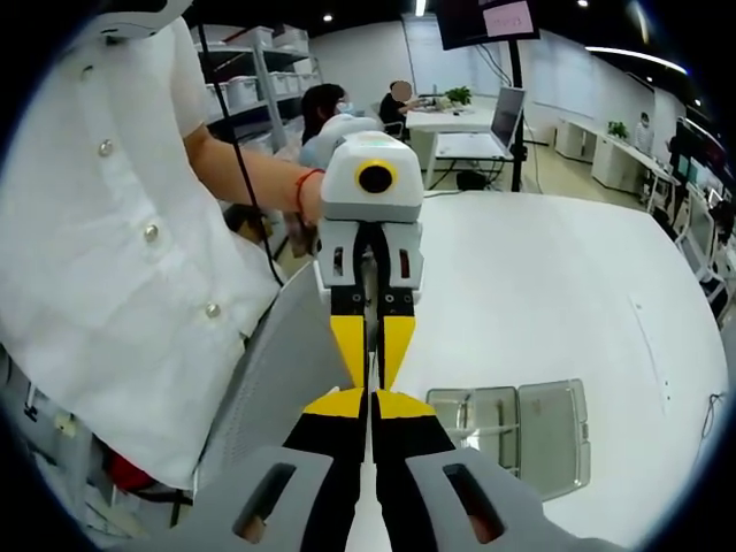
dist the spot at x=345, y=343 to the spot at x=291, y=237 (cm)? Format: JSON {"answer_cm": 105.6}
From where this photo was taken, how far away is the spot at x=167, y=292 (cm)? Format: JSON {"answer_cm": 13.1}
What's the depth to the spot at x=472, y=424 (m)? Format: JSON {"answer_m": 0.256}
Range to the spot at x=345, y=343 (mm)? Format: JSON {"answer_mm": 142}
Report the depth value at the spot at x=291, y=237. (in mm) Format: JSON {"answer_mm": 1106}
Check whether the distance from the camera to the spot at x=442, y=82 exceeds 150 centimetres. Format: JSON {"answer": true}
